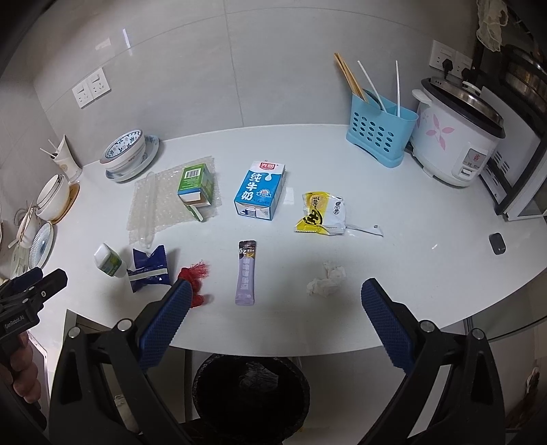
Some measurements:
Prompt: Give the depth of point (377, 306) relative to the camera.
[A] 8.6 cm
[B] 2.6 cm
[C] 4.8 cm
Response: A

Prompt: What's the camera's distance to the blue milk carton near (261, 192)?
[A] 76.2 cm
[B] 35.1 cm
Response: B

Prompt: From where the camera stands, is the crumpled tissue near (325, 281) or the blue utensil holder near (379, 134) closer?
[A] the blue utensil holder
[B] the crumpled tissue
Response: B

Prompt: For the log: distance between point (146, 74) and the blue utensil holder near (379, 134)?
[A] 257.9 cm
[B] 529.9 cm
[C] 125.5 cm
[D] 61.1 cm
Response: D

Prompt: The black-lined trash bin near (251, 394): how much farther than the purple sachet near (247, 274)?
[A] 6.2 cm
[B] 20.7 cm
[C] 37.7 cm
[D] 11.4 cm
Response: B

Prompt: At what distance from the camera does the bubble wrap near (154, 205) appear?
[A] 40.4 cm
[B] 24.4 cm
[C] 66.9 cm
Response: A

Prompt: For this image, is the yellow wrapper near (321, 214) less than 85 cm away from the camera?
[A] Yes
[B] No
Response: A

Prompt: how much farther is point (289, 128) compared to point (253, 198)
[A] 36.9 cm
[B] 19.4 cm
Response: B

